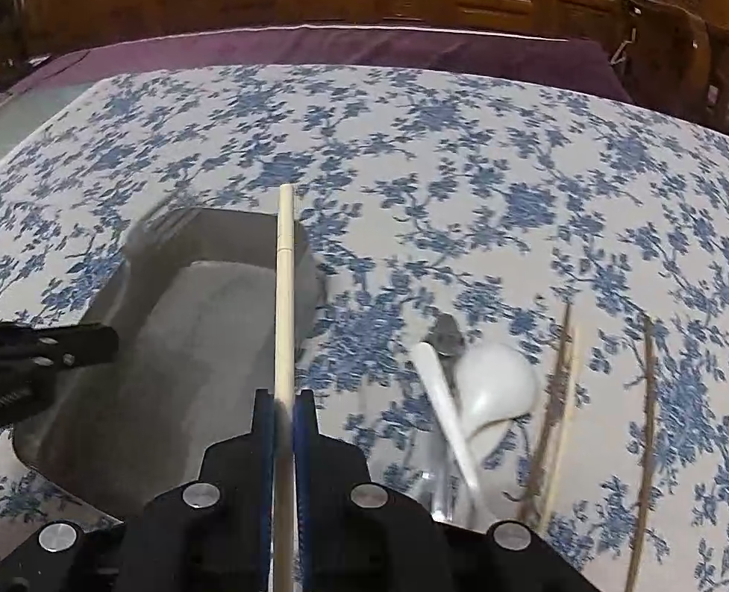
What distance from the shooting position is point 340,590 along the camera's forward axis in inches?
2.68

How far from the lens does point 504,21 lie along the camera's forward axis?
983 millimetres

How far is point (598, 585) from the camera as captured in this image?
185mm

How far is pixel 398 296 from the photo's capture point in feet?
1.04

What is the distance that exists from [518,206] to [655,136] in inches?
10.97

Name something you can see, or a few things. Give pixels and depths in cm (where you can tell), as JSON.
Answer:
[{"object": "spoons", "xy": [495, 378], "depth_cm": 25.2}, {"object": "purple cushion", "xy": [360, 42], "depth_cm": 95.1}, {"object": "pale chopstick", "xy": [283, 297]}]

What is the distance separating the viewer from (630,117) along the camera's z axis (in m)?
0.49

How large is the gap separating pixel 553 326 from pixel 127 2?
63.46 inches

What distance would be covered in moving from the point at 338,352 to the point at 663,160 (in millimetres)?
434

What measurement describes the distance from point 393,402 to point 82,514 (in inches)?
7.86

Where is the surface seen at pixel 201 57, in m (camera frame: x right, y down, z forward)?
(-0.387, -0.604, 0.988)

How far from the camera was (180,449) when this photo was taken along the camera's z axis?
242 millimetres

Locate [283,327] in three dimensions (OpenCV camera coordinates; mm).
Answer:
(-24, 9, 134)

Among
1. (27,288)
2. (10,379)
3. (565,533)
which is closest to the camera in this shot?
(10,379)

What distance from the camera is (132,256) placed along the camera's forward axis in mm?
282

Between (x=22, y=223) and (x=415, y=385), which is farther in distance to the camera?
(x=22, y=223)

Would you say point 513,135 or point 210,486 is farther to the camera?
point 513,135

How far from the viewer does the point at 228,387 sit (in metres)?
0.27
